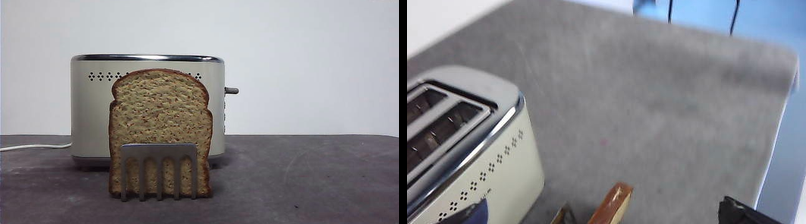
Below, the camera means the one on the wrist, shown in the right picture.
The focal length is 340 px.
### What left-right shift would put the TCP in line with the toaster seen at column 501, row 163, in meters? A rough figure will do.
0.11 m left

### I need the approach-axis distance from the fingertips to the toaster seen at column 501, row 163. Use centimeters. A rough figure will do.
23 cm

